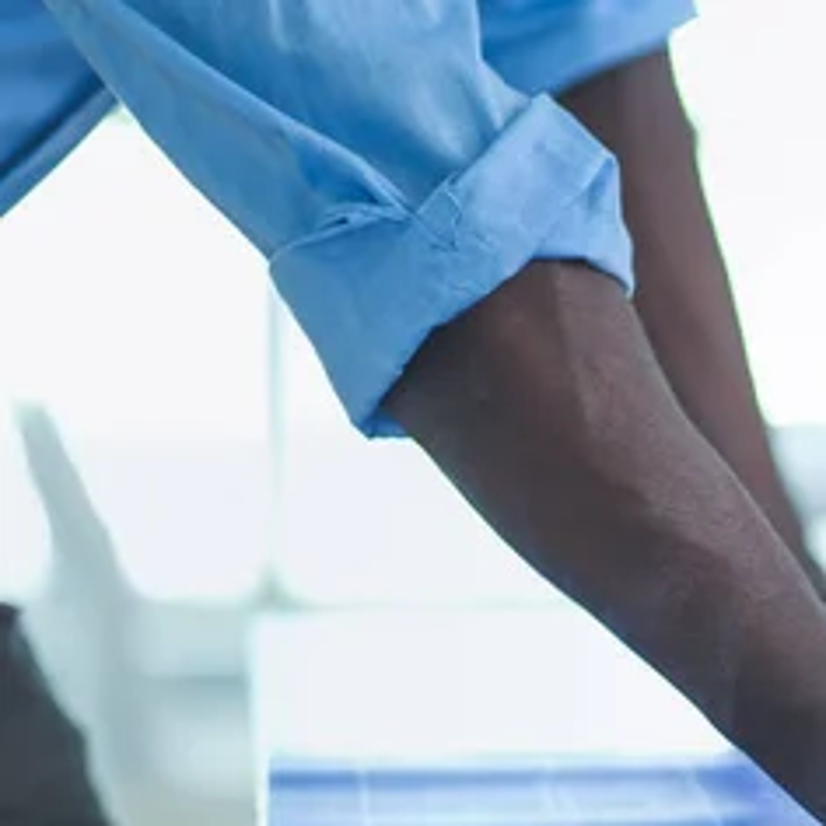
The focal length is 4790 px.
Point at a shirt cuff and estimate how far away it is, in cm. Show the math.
Pixel: (449, 253)
Opposite edges: (309, 337), (610, 155)
Apparent size = √((610 − 309)² + (337 − 155)²) = 352 px
Actual size ≈ 10.9 cm
Distance = focal length × actual size / apparent size = 4790 × 10.9 / 352 = 148.3 cm
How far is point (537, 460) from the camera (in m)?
1.50
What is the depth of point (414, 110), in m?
1.49
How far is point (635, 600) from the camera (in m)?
1.50
